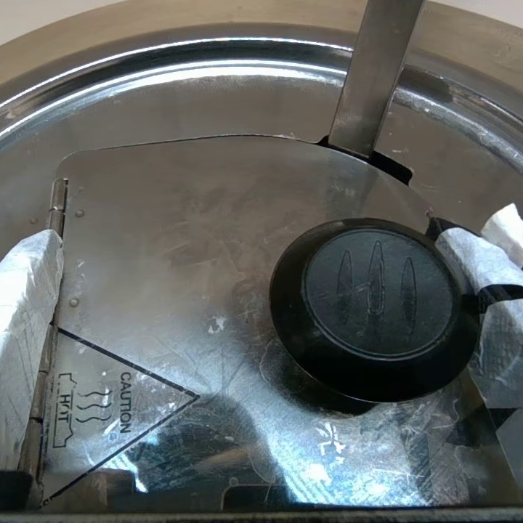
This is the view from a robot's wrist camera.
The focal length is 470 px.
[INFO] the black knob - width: 4 centimeters
